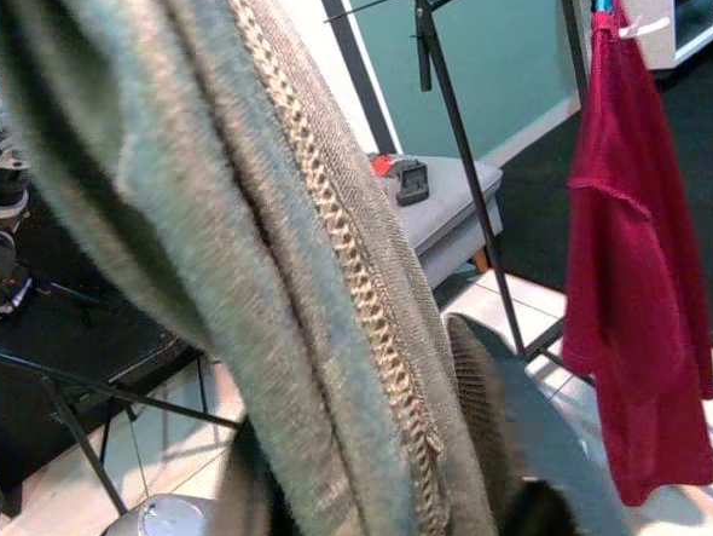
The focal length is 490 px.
Operator: How much distance separates the camera from point (471, 401) (cm)? No need to be exact. Format: JSON
Robot: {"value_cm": 8}
Operator: Give me the range from the camera to point (476, 327). (in cm) No need to be exact. Format: JSON
Robot: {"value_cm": 9}
Operator: Taking depth into account, what's the distance between point (295, 353) and point (471, 401) (cm)? No need to be exact. Format: JSON
Robot: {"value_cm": 3}
Operator: Would you say point (295, 353) sits under 8 centimeters away from the camera? Format: JSON
Robot: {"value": true}
Operator: distance from camera to point (445, 413) (cm)? No need to be exact. Format: JSON
Robot: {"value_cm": 7}
Operator: From this vantage point, how far off is point (324, 416) (cm)? No need to be exact. Format: JSON
Robot: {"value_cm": 6}
Operator: Which has the lower depth value, point (262, 84) or point (603, 318)? Format: JSON
Robot: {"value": "point (262, 84)"}
